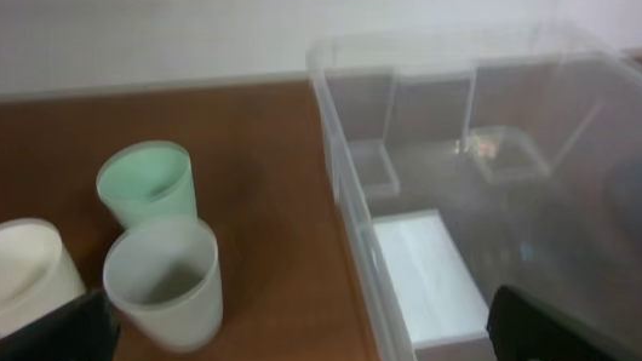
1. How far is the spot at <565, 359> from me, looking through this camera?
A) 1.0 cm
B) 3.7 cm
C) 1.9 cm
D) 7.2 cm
D
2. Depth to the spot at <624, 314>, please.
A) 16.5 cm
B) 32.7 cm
B
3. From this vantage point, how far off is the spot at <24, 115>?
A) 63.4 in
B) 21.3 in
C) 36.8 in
B
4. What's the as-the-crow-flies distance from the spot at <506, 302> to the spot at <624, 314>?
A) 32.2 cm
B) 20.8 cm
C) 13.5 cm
A
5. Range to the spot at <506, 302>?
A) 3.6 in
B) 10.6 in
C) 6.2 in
A
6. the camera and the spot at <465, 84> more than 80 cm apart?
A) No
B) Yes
A
